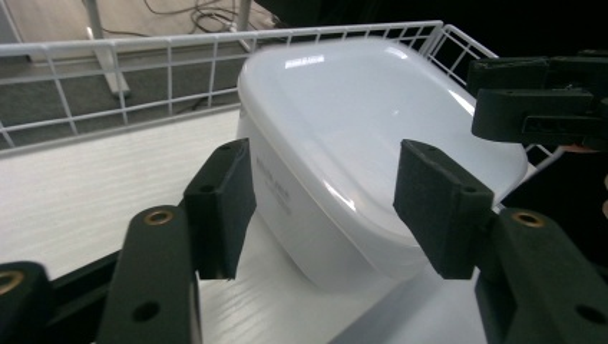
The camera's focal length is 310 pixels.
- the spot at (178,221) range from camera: 6.9 cm
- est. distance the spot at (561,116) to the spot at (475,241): 9.9 cm
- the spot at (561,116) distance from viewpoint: 13.3 cm
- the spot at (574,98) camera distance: 12.9 cm
